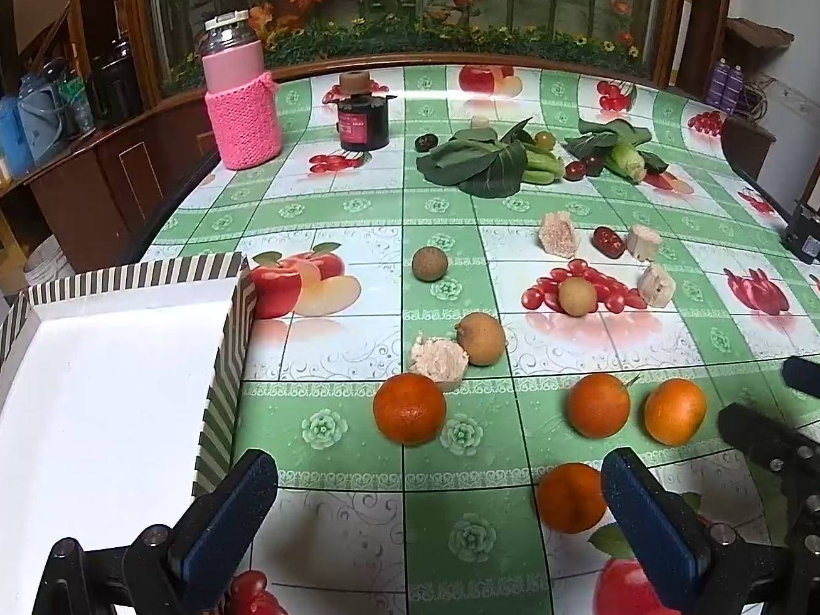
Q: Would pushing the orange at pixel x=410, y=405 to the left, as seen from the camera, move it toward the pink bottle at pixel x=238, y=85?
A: yes
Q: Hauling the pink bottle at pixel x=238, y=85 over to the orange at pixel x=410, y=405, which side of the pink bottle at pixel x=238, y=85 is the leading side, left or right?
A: right
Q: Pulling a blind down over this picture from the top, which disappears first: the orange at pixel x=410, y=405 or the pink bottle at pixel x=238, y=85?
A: the pink bottle
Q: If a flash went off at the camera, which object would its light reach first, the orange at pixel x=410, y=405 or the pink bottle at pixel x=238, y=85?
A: the orange
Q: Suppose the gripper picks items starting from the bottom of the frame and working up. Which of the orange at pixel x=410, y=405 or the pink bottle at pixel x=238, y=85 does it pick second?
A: the pink bottle
